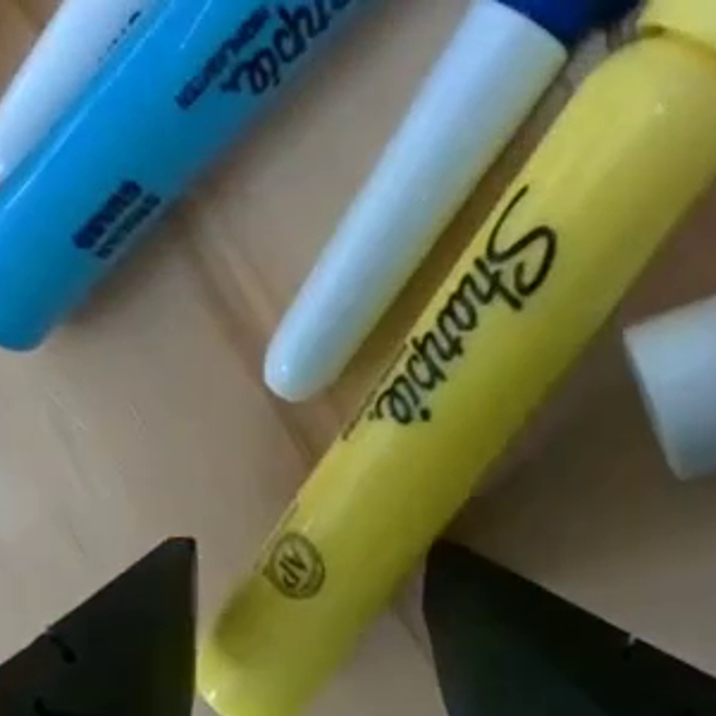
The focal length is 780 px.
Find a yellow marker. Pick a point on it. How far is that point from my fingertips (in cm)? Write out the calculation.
Where the fingertips would meet: pixel (319, 571), depth ≈ 11.0 cm
Yellow marker: pixel (631, 156), depth ≈ 6.5 cm
Ahead = object depth − fingertip depth = 6.5 − 11.0 = -4.5 cm
Right of the fingertips ≈ 2.3 cm
Down from the fingertips ≈ -4.3 cm
Straight-line distance = √(ahead² + right² + down²) = √((-4.5)² + 2.3² + (-4.3)²) = 6.6 cm
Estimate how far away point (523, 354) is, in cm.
7.3
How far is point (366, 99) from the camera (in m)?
0.083
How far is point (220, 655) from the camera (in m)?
0.094
